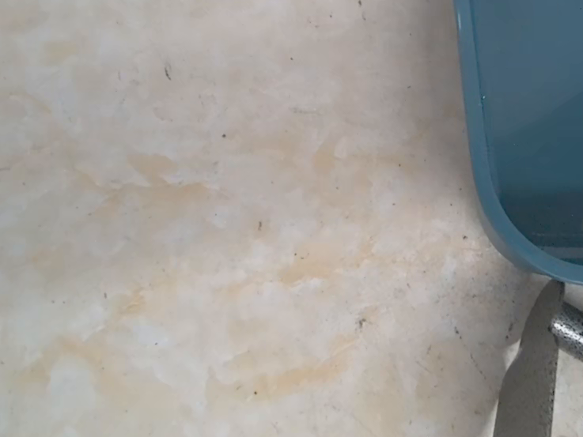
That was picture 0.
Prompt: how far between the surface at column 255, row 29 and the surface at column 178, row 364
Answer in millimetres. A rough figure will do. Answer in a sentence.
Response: Between the surface at column 255, row 29 and the surface at column 178, row 364, the distance is 185 mm.

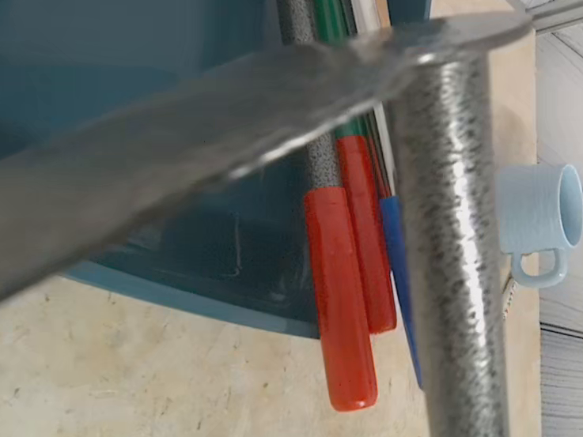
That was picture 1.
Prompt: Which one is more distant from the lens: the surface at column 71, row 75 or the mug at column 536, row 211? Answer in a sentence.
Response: Of the surface at column 71, row 75 and the mug at column 536, row 211, the more remote from the camera is the mug at column 536, row 211.

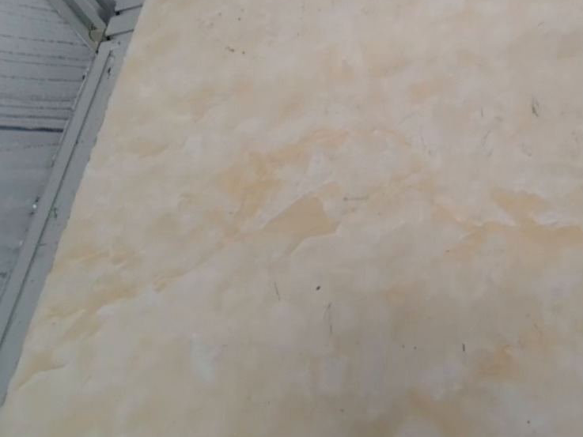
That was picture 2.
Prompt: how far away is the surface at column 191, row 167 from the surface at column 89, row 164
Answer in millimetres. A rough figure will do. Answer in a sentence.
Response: The vector from the surface at column 89, row 164 to the surface at column 191, row 167 has a length of 75 mm.

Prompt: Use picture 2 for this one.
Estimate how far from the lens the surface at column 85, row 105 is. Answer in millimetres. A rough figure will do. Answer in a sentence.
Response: The estimated depth of the surface at column 85, row 105 from the camera is 426 mm.

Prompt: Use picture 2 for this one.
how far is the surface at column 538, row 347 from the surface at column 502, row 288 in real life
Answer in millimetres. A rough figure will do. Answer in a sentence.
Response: A straight line from the surface at column 502, row 288 to the surface at column 538, row 347 would be 28 mm long.

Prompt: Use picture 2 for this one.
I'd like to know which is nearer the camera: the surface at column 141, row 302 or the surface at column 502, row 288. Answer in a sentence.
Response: Looking at the surface at column 141, row 302 and the surface at column 502, row 288, what sits nearer the lens is the surface at column 502, row 288.

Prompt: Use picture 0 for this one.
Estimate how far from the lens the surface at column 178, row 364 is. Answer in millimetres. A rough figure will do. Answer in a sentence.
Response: Looking through the camera, the surface at column 178, row 364 is about 293 mm away.

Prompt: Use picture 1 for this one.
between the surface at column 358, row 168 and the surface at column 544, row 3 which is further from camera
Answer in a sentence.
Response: Between the surface at column 358, row 168 and the surface at column 544, row 3, the one lying at greater depth is the surface at column 544, row 3.

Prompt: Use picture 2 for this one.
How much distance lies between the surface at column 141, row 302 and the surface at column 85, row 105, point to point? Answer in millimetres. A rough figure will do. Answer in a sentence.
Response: The surface at column 141, row 302 and the surface at column 85, row 105 are 191 mm apart.

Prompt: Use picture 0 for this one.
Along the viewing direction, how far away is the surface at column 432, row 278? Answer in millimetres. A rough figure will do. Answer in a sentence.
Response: The distance from the camera to the surface at column 432, row 278 is 283 mm.

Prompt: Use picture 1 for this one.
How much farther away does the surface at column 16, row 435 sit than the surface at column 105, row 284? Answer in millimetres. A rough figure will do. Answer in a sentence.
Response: The additional distance from the camera to the surface at column 16, row 435, beyond the surface at column 105, row 284, is 44 mm.

